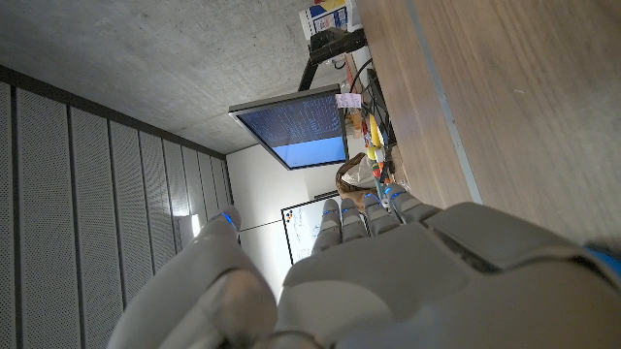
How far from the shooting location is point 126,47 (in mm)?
1142

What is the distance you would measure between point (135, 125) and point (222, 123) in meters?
0.651

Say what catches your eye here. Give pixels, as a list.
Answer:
- lit monitor (295,126)

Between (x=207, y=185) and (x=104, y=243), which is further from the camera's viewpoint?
(x=207, y=185)

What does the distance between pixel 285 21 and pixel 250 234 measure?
1.985 meters

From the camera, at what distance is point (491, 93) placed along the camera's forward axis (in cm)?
18.4

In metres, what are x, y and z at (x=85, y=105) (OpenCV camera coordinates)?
(-1.448, -0.473, 1.380)

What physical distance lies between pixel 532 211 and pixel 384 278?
193mm

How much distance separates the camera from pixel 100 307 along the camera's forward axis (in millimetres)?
1186

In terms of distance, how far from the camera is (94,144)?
4.512ft

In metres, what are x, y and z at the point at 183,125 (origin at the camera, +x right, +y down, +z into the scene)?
(-1.136, -0.489, 1.913)

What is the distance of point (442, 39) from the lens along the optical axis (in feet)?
0.773

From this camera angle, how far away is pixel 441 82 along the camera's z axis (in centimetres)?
25.9

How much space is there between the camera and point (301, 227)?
87.12 inches

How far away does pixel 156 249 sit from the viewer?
1589mm

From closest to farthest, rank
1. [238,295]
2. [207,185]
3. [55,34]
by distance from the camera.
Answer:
1. [238,295]
2. [55,34]
3. [207,185]

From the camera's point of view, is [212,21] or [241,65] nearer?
[212,21]

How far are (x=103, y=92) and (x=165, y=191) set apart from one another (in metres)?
0.731
